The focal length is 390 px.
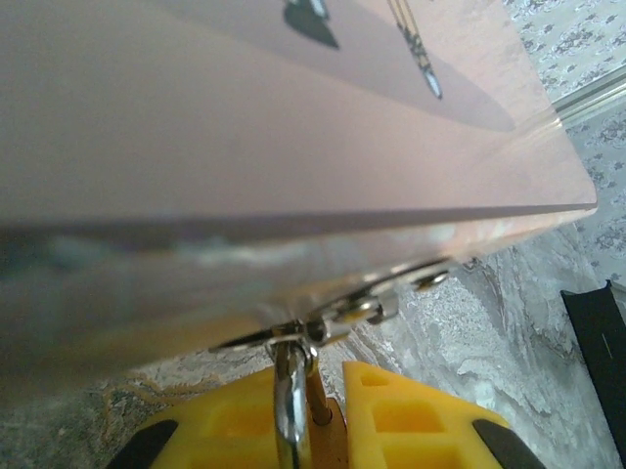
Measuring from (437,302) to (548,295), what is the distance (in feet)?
0.69

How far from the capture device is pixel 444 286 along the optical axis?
0.21 m

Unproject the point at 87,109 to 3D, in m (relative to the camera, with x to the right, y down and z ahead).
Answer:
(-0.015, -0.008, 0.024)

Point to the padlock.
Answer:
[328, 434]

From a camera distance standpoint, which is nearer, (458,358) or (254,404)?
(254,404)

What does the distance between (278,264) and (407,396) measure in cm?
5.2

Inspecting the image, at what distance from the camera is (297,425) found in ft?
0.20

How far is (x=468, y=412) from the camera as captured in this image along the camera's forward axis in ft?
0.21

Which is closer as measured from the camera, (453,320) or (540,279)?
(453,320)

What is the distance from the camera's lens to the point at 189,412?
6.5 cm

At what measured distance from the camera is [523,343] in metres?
0.27

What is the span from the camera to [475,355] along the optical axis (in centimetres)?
21.2

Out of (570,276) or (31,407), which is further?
(570,276)

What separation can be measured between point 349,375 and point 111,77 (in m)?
0.07

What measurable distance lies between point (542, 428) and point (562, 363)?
0.309 ft

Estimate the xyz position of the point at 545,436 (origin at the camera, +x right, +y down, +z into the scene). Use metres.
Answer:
(0.143, 0.126, 0.238)

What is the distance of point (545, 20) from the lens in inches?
20.77

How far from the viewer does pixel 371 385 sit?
0.07 m
